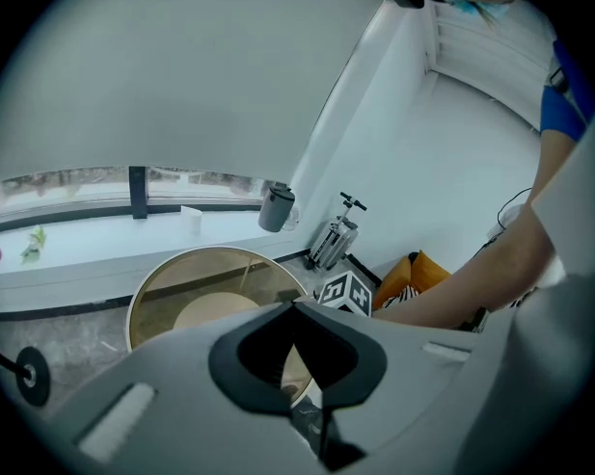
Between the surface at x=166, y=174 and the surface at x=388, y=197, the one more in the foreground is the surface at x=166, y=174.
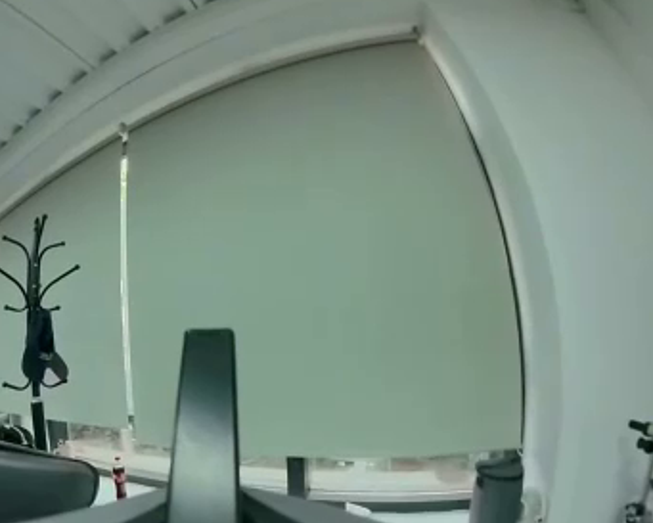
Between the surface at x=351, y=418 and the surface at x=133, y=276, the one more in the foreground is the surface at x=351, y=418.
